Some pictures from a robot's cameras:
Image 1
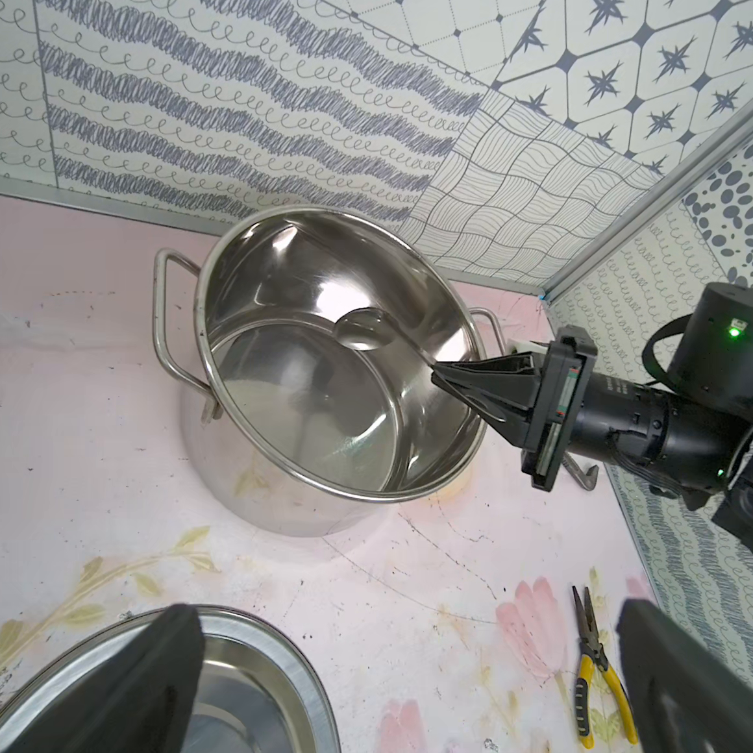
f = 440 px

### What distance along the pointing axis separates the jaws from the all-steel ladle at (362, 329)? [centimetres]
43.0cm

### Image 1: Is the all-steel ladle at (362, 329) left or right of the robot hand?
Left

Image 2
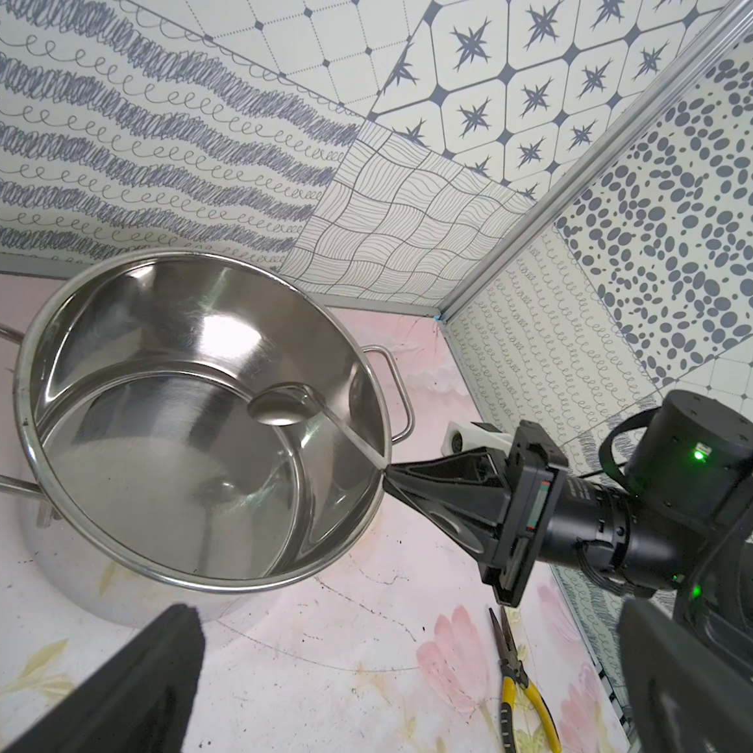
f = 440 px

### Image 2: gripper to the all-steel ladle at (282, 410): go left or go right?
Left

